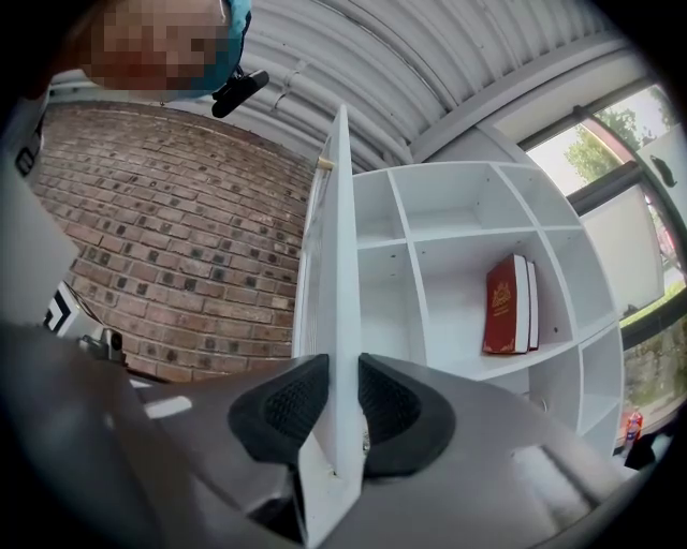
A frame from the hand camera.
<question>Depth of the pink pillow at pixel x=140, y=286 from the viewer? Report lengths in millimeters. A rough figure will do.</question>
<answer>Not in this picture.</answer>
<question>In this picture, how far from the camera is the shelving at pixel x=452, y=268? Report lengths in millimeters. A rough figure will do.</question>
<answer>496 mm.</answer>
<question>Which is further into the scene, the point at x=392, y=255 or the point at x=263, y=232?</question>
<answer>The point at x=263, y=232.</answer>
